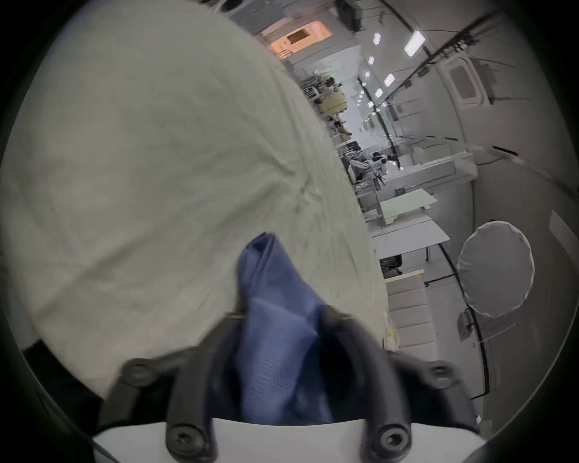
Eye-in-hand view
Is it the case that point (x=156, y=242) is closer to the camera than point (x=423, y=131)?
yes
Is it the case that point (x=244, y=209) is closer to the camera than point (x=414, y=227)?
yes
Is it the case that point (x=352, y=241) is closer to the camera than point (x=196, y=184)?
no
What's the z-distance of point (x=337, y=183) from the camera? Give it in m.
0.514 m
